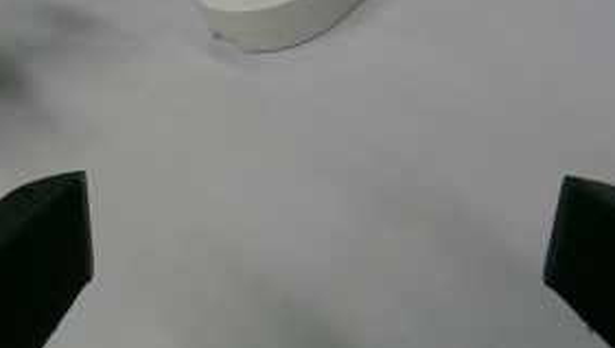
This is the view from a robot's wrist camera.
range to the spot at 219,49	29.3 centimetres.
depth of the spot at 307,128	23.5 centimetres.
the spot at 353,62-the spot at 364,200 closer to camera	The spot at 364,200.
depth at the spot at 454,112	22.1 centimetres.
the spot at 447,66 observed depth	23.9 centimetres.
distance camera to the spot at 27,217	7.1 centimetres.
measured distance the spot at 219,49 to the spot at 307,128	9.7 centimetres.
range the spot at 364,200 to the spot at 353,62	8.9 centimetres.
